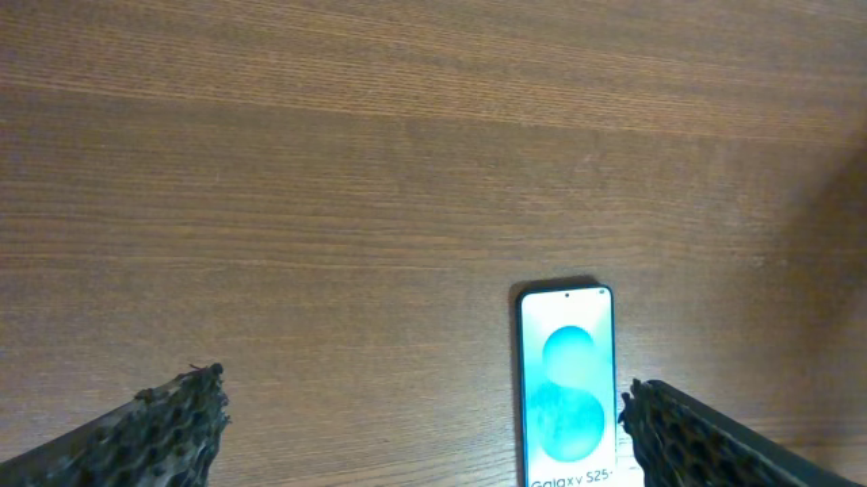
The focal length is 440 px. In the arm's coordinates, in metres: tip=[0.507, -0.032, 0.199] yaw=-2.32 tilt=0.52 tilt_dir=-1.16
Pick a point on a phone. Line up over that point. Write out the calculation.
Phone: at (564, 315)
Spot straight below the gripper: (364, 298)
Offset right in the image ≈ 0.144 m
Offset up in the image ≈ -0.014 m
Image right, in the arm's axes = (cos(yaw), sin(yaw)) = (cos(-2.32), sin(-2.32)) = (-0.681, -0.732)
Image up, in the arm's axes = (-sin(yaw), cos(yaw)) = (0.732, -0.681)
Move = offset right × image right + offset up × image up = 0.144 × (-0.681, -0.732) + (-0.014) × (0.732, -0.681) = (-0.108, -0.096) m
Goal = tip + move = (0.507, -0.032) + (-0.108, -0.096) = (0.399, -0.128) m
Distance to move = √((-0.108)² + (-0.096)²) = 0.144 m
Lined up before the move (within 0.02 m)? 0.144 ≥ 0.02, so no
